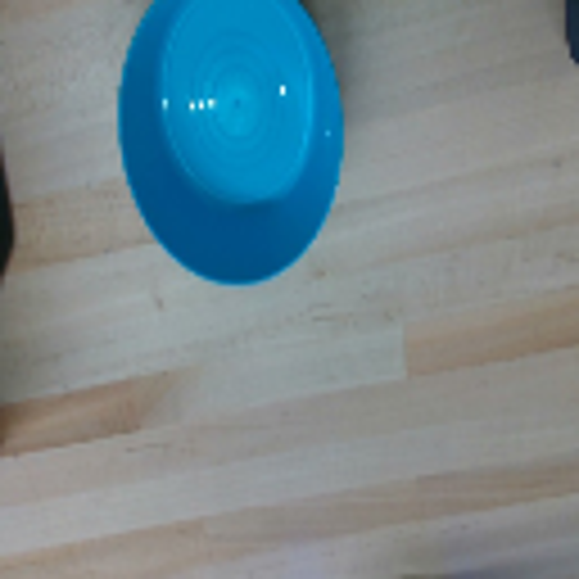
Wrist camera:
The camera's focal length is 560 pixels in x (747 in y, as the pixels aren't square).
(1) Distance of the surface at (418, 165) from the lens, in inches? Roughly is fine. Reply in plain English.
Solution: The surface at (418, 165) lies at roughly 14 in from the camera.
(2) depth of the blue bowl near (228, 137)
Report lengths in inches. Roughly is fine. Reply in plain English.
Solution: The estimated depth of the blue bowl near (228, 137) from the camera is 15 in.
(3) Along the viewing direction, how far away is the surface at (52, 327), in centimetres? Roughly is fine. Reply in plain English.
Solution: The surface at (52, 327) appears at a camera distance of 41 cm.
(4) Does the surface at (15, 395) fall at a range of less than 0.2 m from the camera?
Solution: no
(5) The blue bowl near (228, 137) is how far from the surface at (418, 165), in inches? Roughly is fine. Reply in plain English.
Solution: The real-world distance between the surface at (418, 165) and the blue bowl near (228, 137) is approximately 5 in.
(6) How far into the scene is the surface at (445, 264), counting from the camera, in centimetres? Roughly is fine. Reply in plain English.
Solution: The surface at (445, 264) has a depth from the camera of 39 cm.
